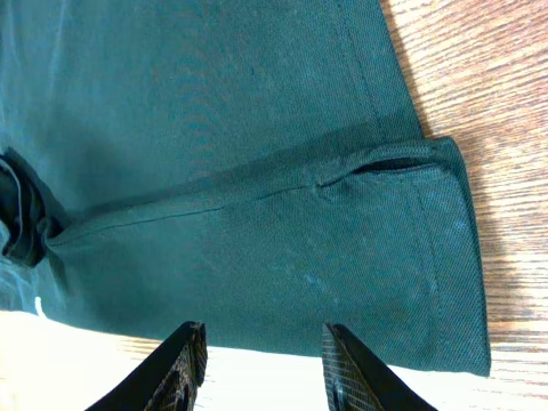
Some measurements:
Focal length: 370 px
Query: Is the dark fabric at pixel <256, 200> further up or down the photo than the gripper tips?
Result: up
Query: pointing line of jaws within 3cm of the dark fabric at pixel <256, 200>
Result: yep
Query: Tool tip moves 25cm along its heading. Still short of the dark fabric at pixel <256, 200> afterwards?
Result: nope
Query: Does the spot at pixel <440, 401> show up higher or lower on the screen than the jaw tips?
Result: lower
